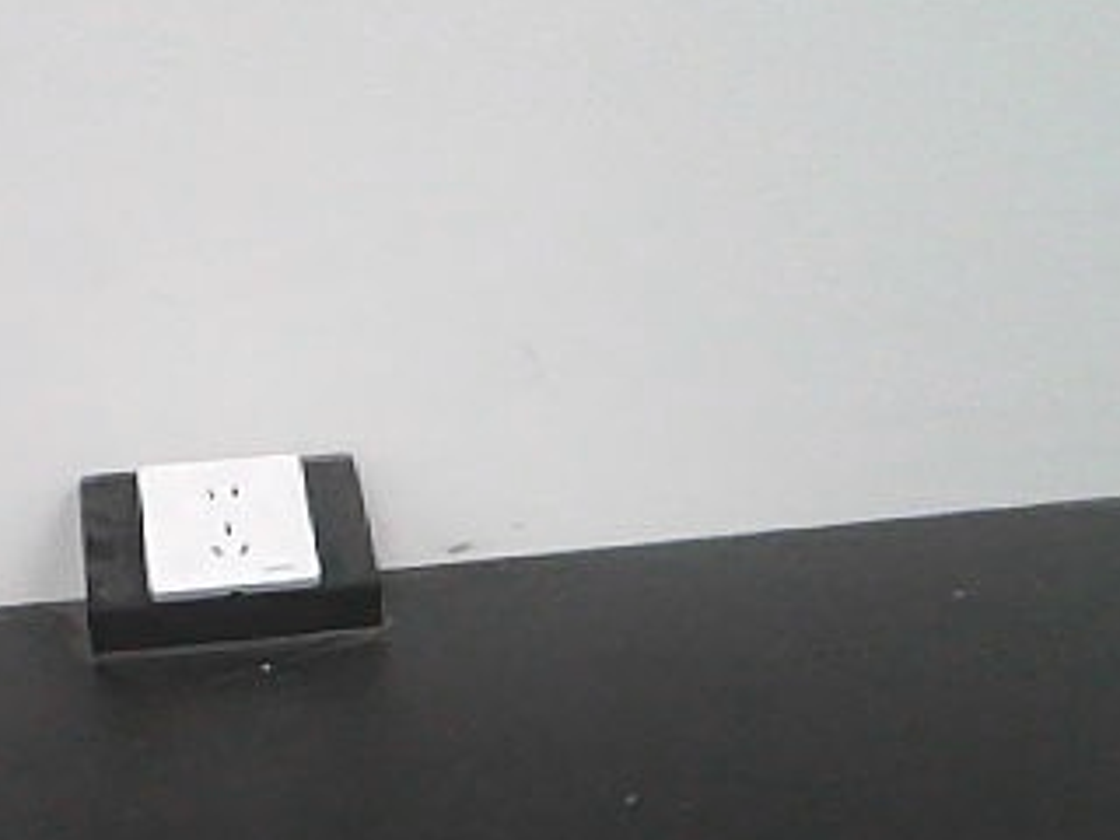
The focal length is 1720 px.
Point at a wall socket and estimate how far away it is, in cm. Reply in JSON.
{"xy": [232, 547], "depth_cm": 84.6}
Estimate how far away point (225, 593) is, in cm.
83.1
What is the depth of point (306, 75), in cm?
83.3
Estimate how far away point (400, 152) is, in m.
0.852
